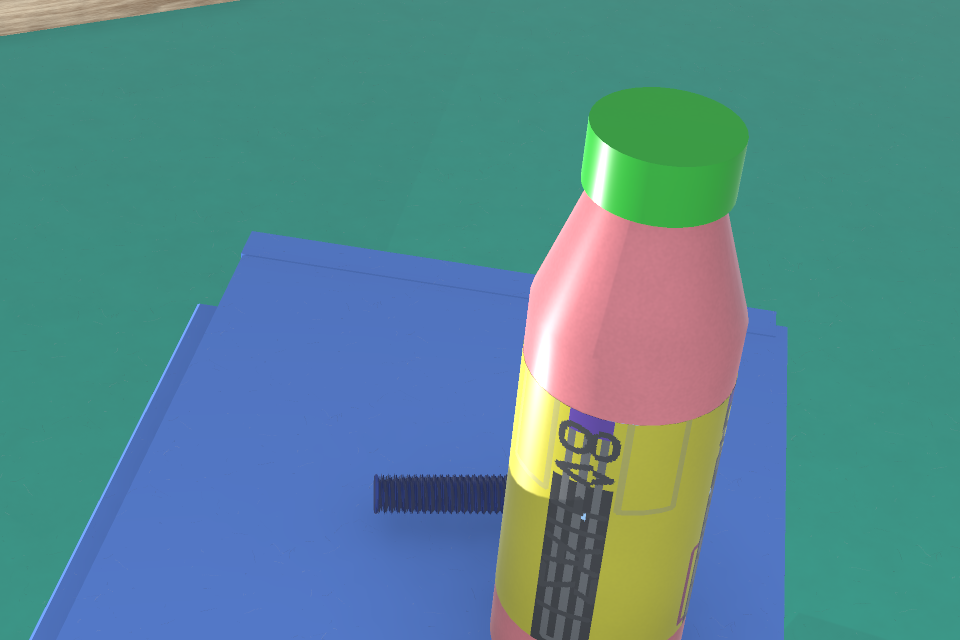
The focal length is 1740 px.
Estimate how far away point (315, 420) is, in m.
0.457
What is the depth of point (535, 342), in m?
0.344
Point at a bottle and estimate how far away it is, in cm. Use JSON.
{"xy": [626, 378], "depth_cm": 33.2}
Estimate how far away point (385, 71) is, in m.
3.380
